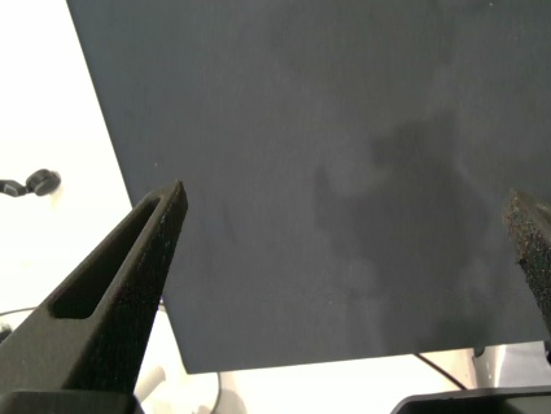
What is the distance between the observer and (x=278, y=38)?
0.33 metres

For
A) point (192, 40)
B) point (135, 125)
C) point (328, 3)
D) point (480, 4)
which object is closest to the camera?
point (480, 4)

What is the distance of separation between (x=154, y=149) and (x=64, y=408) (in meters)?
0.33

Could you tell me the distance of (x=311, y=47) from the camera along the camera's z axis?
320 mm

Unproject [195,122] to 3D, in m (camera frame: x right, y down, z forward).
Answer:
(-0.066, -0.071, 0.361)

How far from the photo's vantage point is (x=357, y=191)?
0.33m

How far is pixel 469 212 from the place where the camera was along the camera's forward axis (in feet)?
1.01

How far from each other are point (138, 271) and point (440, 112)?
0.27m

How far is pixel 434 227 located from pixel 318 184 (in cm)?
9.8

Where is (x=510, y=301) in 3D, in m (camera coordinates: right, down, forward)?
(0.184, 0.074, 0.313)

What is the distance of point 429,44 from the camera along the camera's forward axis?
0.964 ft

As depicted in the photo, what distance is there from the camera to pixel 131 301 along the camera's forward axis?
0.09 metres

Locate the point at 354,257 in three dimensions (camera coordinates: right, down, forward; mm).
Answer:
(66, 42, 345)

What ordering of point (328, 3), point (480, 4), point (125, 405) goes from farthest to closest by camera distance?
1. point (328, 3)
2. point (480, 4)
3. point (125, 405)

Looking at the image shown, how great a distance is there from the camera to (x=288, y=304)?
372mm

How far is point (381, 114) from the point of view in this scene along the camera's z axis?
315mm

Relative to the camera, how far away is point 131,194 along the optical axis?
39.5 centimetres

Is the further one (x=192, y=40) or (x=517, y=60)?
(x=192, y=40)

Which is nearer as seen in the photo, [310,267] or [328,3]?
[328,3]

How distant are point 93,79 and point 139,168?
8.5cm
